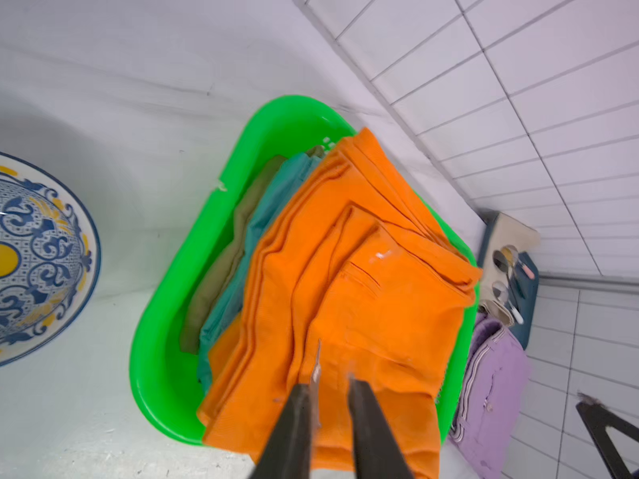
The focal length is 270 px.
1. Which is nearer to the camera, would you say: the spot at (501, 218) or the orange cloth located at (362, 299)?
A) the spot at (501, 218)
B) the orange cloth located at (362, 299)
B)
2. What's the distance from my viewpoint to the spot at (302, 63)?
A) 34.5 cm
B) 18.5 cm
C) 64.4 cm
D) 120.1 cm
A)
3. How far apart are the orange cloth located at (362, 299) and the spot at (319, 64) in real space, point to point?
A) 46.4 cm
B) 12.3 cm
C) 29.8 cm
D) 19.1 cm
C)
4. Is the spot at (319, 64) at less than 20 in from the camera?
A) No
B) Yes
B)
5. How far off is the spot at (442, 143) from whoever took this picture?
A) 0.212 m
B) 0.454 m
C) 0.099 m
B)
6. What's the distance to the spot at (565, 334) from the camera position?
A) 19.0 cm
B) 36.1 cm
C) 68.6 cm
C)
